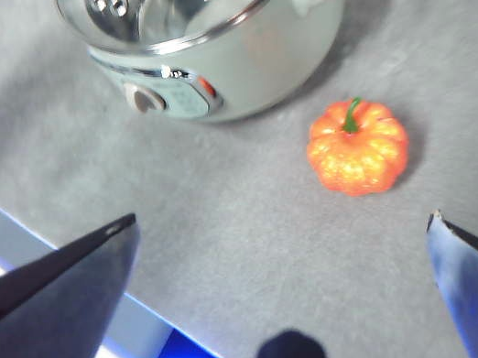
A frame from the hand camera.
Input: Looking at the orange pumpkin, how wide is it? Use inches.
Output: 3.1 inches.
Input: Could you check which is nearer to the camera, the orange pumpkin or the pot?
Output: The orange pumpkin.
